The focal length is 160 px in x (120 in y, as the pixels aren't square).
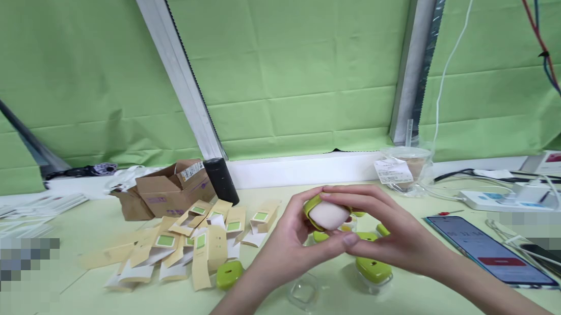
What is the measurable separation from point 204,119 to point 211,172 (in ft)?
0.94

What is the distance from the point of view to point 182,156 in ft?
2.48

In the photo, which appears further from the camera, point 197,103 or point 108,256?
point 197,103

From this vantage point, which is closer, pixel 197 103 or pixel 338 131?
pixel 197 103

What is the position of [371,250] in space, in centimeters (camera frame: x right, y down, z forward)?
(8.4, 11.4, 15.6)

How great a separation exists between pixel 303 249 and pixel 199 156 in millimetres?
729

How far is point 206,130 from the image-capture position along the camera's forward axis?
623mm

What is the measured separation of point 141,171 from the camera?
1.904 ft

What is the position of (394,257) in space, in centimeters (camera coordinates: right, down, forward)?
(10.3, 12.0, 15.2)

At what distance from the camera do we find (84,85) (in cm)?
58.2

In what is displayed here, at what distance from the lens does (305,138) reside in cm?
68.0

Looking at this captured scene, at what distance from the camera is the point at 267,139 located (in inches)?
26.78

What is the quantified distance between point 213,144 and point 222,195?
27.3 cm

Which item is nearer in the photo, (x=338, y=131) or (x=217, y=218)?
(x=217, y=218)

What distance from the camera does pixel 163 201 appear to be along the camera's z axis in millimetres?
513

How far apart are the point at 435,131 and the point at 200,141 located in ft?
2.76

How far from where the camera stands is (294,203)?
0.607 ft

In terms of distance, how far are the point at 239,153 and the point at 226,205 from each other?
1.007ft

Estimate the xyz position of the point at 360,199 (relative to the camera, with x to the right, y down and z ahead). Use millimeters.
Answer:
(73, 51, 152)

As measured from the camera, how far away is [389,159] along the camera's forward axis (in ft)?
1.57

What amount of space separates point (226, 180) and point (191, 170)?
4.85 inches
